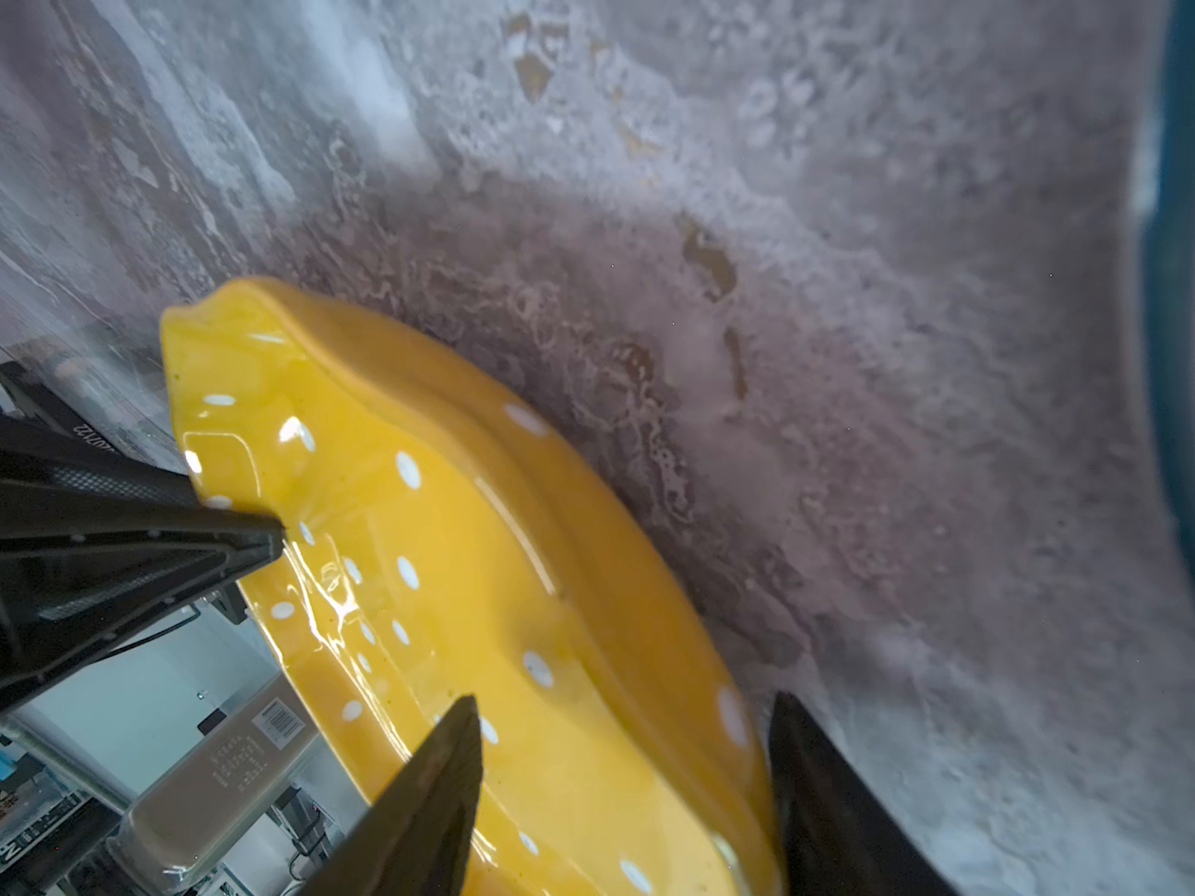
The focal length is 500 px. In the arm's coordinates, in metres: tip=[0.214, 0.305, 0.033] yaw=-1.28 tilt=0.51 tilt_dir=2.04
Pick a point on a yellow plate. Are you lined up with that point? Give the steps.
Yellow plate: at (414, 629)
Going straight down, the gripper lands at: (669, 632)
Error right in the image: about -0.074 m
Error up in the image: about -0.029 m
Image right, in the arm's axes = (cos(yaw), sin(yaw)) = (cos(-1.28), sin(-1.28)) = (0.287, -0.958)
Image up, in the arm's axes = (-sin(yaw), cos(yaw)) = (0.958, 0.287)
Move = error right * image right + error up * image up = -0.074 * (0.287, -0.958) + (-0.029) * (0.958, 0.287) = (-0.049, 0.063) m
New position = tip + move = (0.214, 0.305) + (-0.049, 0.063) = (0.165, 0.368) m
Distance to move = sqrt((-0.049)^2 + 0.063^2) = 0.080 m
Lined up (within 0.02 m)? 0.080 >= 0.02, so no
